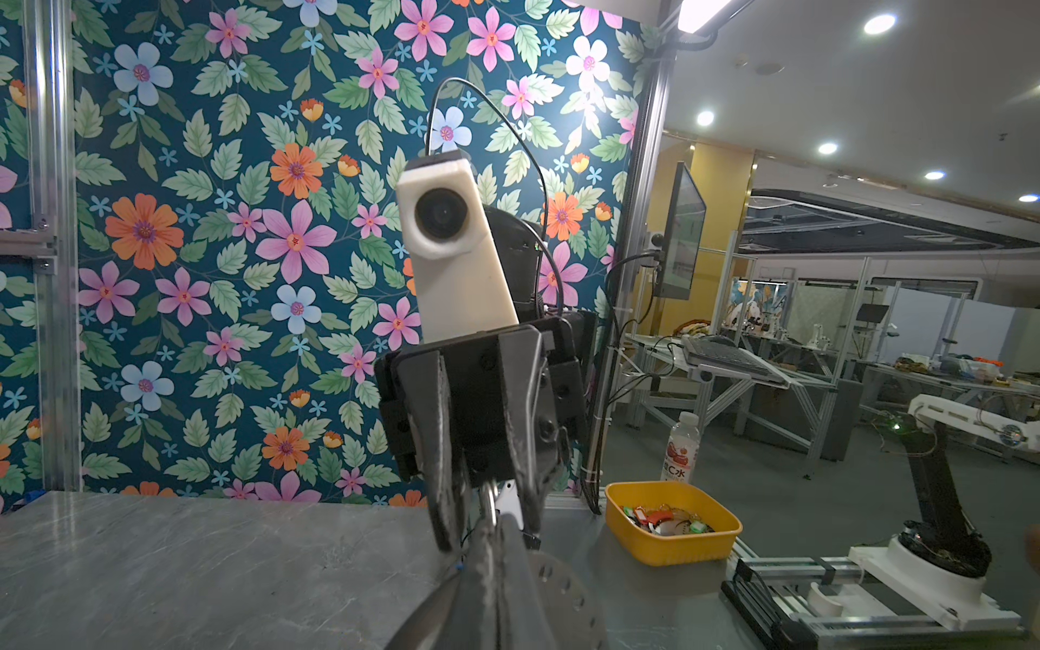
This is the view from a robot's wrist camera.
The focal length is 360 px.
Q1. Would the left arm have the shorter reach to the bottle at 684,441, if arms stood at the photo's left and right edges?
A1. no

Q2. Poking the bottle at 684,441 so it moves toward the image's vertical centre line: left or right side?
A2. right

